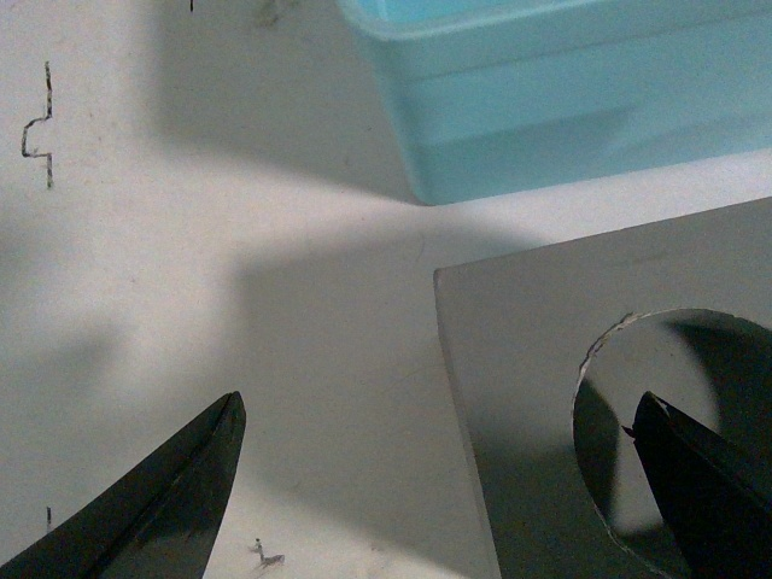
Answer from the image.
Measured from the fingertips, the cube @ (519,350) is 2.2 centimetres away.
